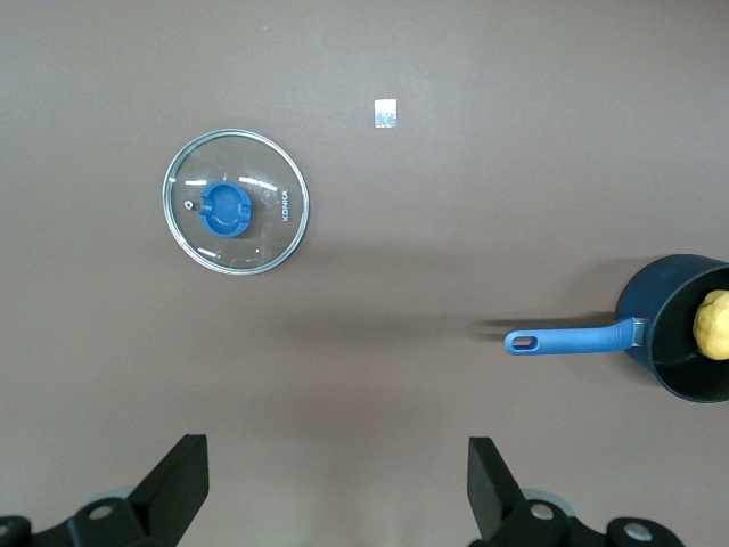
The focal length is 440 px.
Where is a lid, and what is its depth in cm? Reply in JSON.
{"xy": [236, 218], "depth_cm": 48.9}
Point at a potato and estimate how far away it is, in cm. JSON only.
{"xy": [712, 325], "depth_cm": 51.8}
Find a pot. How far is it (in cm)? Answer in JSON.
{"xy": [671, 342], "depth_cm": 56.4}
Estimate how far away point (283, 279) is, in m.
0.553
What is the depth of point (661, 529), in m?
0.096
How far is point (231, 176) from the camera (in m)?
0.518
